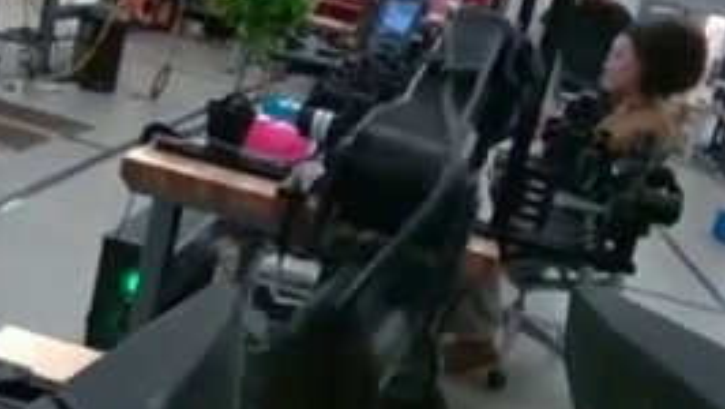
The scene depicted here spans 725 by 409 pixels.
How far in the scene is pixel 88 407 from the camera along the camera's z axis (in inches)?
2.78

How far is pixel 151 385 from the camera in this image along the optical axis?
0.07m

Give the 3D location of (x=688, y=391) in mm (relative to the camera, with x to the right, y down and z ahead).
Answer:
(29, 16, 79)

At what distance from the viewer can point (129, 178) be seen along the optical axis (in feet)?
5.86

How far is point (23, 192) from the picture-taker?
3.92 meters

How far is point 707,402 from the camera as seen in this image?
7.7 centimetres

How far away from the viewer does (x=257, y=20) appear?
77.54 inches

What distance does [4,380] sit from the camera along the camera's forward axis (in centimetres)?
80.4

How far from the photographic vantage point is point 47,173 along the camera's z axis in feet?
13.96

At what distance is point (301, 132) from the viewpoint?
7.064ft
